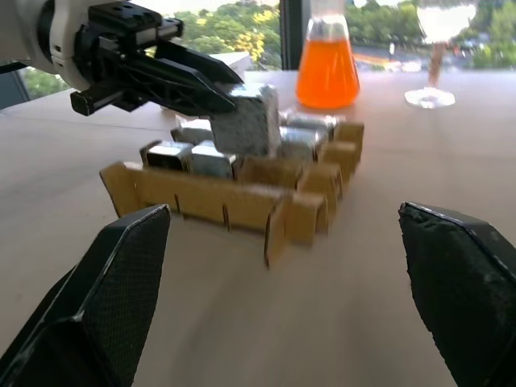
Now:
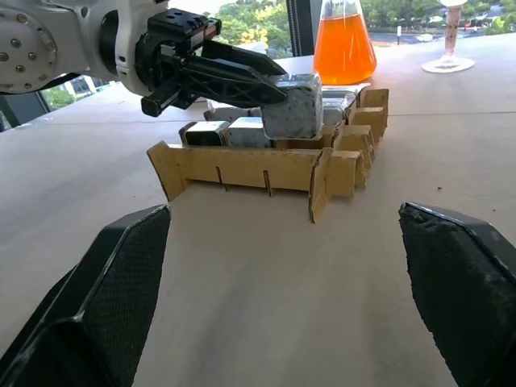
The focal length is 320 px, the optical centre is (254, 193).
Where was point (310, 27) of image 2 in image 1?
[300, 40]
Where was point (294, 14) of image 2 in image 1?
[286, 25]
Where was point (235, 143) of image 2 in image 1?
[196, 168]
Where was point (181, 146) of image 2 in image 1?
[140, 167]
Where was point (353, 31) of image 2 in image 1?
[338, 53]
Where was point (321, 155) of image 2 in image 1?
[281, 199]
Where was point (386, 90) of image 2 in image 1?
[362, 126]
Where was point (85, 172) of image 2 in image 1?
[42, 179]
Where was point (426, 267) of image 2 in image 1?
on the gripper
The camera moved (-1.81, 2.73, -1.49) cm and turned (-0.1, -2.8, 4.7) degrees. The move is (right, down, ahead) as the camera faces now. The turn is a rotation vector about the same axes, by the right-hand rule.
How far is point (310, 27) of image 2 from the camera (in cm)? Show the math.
In image 1: (300, 40)
Lens distortion: small
With the camera's turn undone = (300, 40) rotated by (0.1, 2.8, -4.7) degrees = (303, 34)
Disparity in x = 303 - 310 = -7 px, too small to triangulate
Depth ~ 81.8 cm
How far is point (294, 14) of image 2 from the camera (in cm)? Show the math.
In image 1: (286, 25)
Lens distortion: small
With the camera's turn undone = (286, 25) rotated by (0.1, 2.8, -4.7) degrees = (288, 21)
Disparity in y = 21 - 14 = 7 px, too small to triangulate
Depth ~ 79.7 cm
